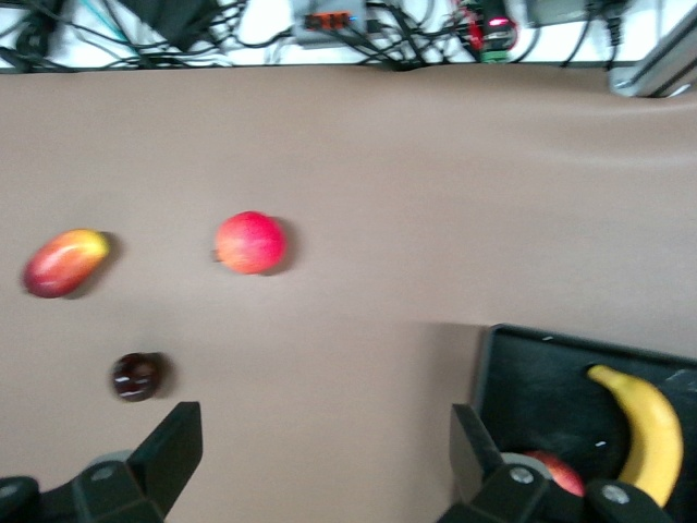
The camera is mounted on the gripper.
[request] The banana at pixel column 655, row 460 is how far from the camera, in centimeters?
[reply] The banana at pixel column 655, row 460 lies at roughly 42.8 centimeters from the camera.
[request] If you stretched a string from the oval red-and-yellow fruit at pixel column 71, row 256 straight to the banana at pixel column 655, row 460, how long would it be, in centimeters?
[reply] The oval red-and-yellow fruit at pixel column 71, row 256 and the banana at pixel column 655, row 460 are 70.8 centimeters apart.
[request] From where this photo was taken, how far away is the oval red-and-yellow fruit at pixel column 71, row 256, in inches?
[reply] The range from the camera to the oval red-and-yellow fruit at pixel column 71, row 256 is 21.0 inches.
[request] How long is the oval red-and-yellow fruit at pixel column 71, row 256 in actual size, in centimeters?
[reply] Based on the photo, the length of the oval red-and-yellow fruit at pixel column 71, row 256 is estimated at 11.3 centimeters.
